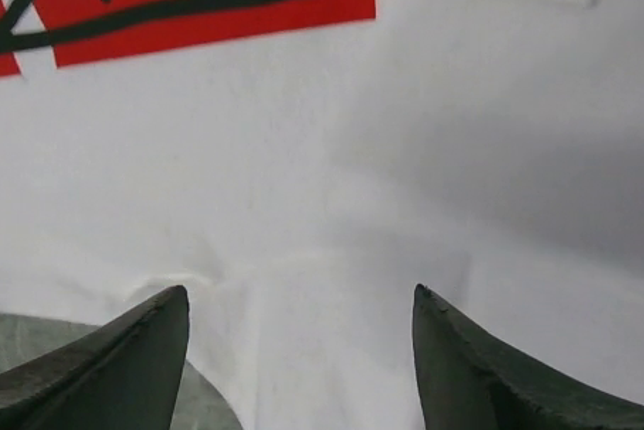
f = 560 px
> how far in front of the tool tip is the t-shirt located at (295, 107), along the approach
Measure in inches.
3.1 in.
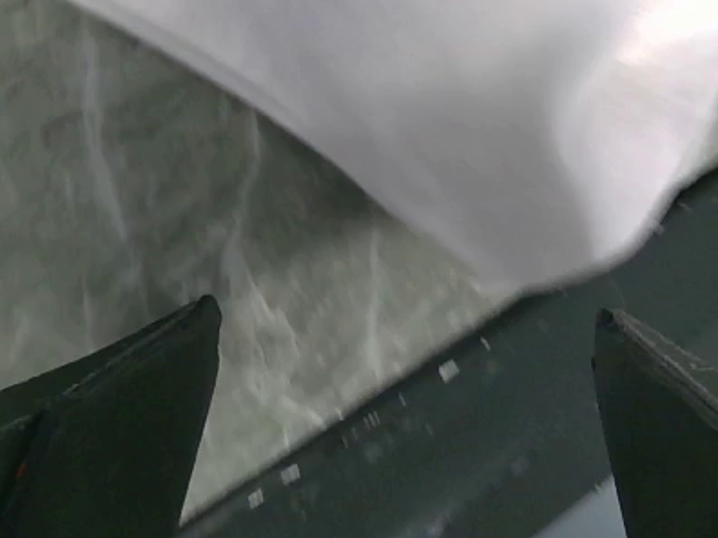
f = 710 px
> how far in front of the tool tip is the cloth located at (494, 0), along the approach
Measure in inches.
2.2 in.
